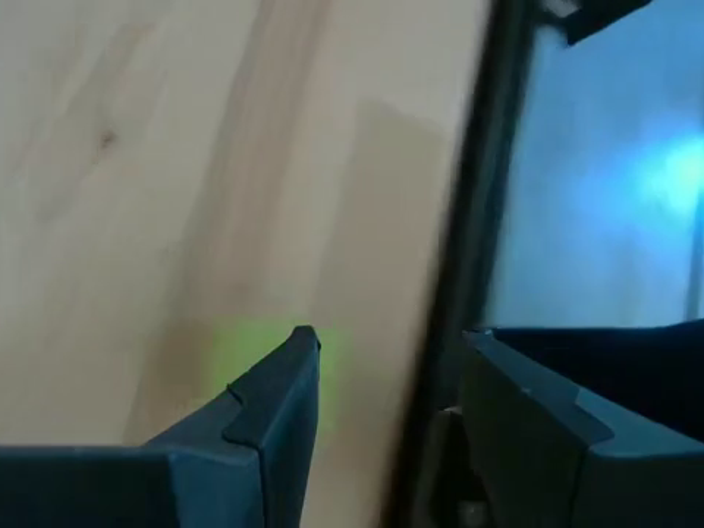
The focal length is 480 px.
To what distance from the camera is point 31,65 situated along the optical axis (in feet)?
0.431

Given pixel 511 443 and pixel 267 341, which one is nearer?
pixel 511 443

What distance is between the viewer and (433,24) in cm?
20.8

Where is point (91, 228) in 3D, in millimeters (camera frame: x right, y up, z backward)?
(-76, 10, -135)

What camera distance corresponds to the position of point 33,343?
12.5 cm

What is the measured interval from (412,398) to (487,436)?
0.360 feet

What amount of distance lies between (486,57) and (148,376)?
19.6 centimetres

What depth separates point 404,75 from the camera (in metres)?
0.198

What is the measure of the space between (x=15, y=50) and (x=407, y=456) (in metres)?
0.183

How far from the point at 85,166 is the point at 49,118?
16 millimetres

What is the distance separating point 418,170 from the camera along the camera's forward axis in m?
0.197

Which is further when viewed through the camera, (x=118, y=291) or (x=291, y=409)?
(x=118, y=291)

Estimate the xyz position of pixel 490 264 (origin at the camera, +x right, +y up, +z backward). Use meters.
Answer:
(0.059, 0.000, -0.207)

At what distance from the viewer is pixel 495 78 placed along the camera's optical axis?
0.732 feet

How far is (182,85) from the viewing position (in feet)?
0.500

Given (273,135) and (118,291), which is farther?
(273,135)

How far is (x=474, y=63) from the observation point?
218mm
